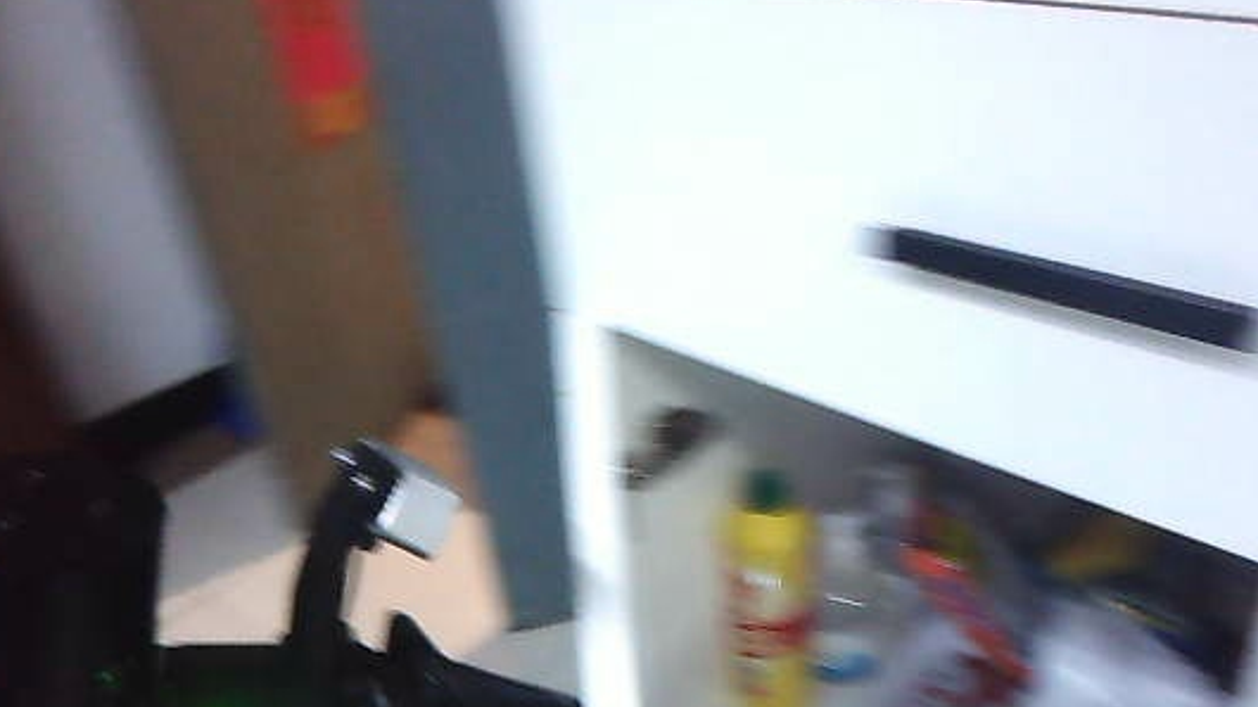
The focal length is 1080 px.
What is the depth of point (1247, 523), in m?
0.39
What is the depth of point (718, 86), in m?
0.46
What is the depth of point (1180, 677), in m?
0.84
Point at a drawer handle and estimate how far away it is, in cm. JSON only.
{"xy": [1123, 300], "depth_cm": 36.9}
